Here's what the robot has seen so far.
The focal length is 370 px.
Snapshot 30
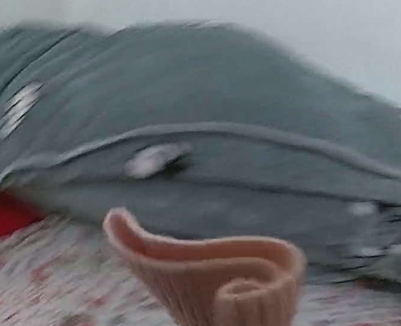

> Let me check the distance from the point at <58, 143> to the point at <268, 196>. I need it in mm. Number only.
272
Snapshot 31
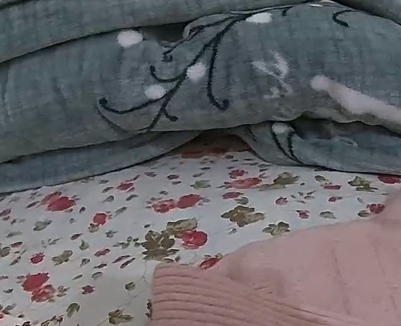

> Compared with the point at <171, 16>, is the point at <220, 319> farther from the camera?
no
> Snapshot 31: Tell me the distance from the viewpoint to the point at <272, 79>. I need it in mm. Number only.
265
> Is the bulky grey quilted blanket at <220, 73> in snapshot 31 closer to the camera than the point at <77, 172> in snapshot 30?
yes
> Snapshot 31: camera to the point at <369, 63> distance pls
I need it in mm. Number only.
248
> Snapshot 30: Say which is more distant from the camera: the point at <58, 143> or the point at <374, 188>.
point at <58, 143>
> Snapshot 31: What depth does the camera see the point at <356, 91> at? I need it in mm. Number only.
254
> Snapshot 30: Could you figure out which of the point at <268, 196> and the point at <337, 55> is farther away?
point at <337, 55>
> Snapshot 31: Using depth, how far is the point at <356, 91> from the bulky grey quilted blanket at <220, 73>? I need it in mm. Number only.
100
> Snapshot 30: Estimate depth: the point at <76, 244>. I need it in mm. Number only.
529
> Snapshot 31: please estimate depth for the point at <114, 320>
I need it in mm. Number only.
167
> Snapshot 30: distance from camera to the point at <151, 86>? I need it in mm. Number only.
455
